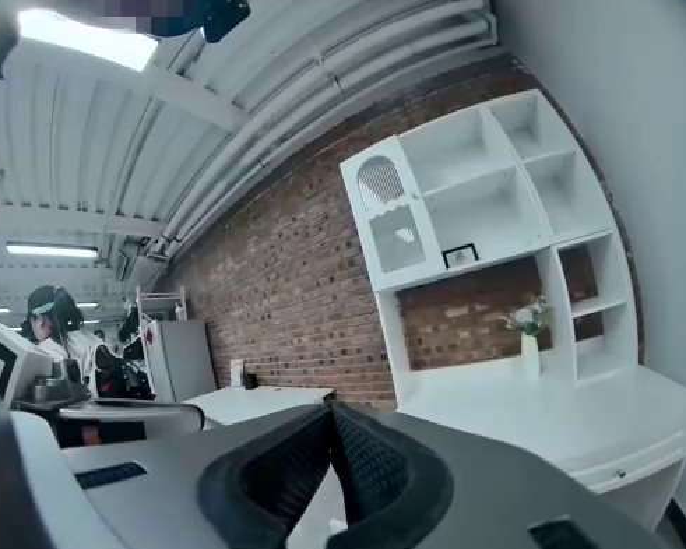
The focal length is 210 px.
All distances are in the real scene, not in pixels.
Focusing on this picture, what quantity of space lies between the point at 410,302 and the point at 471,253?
38.6 centimetres

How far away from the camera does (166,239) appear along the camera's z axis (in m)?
2.135

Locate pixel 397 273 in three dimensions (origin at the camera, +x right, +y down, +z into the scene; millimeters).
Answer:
(211, -7, 806)

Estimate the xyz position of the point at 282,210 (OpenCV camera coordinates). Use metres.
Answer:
(-0.461, -0.503, 1.577)

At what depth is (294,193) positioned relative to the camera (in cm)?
153.2

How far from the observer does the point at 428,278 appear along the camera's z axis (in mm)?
794

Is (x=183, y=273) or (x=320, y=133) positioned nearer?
(x=320, y=133)

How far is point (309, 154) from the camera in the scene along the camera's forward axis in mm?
1492

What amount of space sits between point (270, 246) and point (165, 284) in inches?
108.77

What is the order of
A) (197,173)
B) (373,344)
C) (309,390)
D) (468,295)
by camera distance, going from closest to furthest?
(468,295) < (373,344) < (309,390) < (197,173)

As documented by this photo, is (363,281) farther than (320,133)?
No

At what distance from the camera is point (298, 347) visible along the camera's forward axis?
141.2 cm

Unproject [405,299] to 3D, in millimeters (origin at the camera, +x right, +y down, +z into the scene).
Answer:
(332, 129, 1082)

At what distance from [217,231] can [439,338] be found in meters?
2.273

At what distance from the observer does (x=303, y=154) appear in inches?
59.86

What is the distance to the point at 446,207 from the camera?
2.981 feet

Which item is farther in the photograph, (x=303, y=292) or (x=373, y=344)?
(x=303, y=292)

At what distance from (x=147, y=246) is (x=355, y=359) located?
124.70 inches

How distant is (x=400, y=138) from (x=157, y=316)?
12.820 ft

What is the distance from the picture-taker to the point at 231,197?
1872 mm

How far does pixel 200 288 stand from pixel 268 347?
133.2 cm

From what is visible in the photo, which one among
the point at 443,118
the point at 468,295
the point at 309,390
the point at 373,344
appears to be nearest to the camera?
the point at 443,118

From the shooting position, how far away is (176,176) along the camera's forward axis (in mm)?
1714
